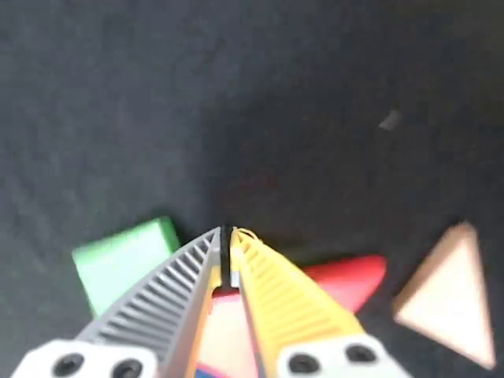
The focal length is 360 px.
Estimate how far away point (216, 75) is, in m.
0.103
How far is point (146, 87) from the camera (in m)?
0.107
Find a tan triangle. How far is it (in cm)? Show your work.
Position in the image: (446, 298)
Endpoints: (392, 308), (487, 294)
Size in pixels = √((487 − 392)² + (308 − 294)²) = 96 px
Physical size ≈ 3.0 cm
Depth = focal length × physical size ÷ size in pixels = 360 × 3.0 ÷ 96 = 11.2 cm
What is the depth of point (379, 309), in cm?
12.4
